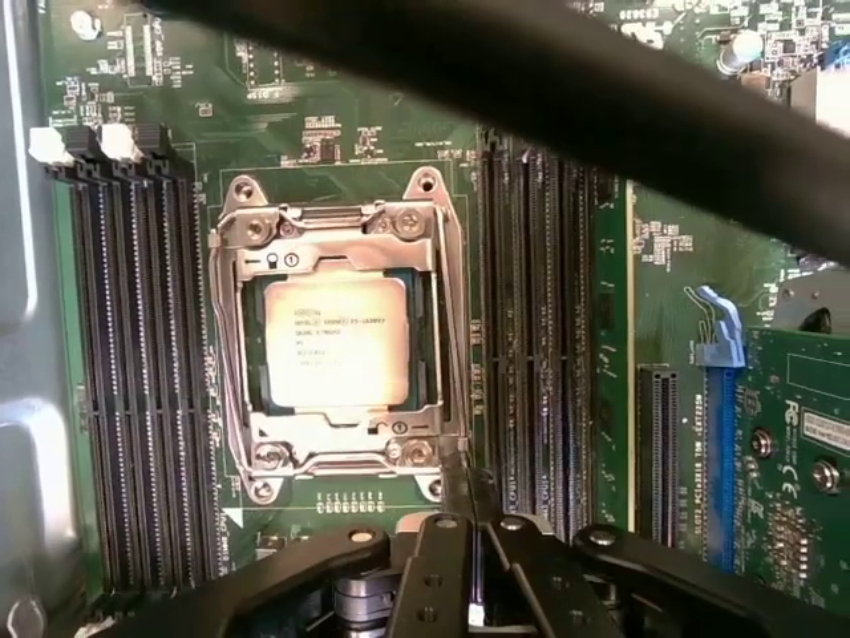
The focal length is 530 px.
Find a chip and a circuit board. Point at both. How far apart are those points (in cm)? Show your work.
Chip: at (334, 339), depth ≈ 15.5 cm
Circuit board: at (331, 120), depth ≈ 15.7 cm
Gap across the image ≈ 6.6 cm
Depth gap = 15.7 - 15.5 = 0.2 cm
Total distance = √(gap across the image² + depth gap²) = √(6.6² + 0.2²) = 6.6 cm
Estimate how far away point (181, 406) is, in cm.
16.5
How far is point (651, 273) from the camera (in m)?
0.158
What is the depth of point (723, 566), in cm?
15.4
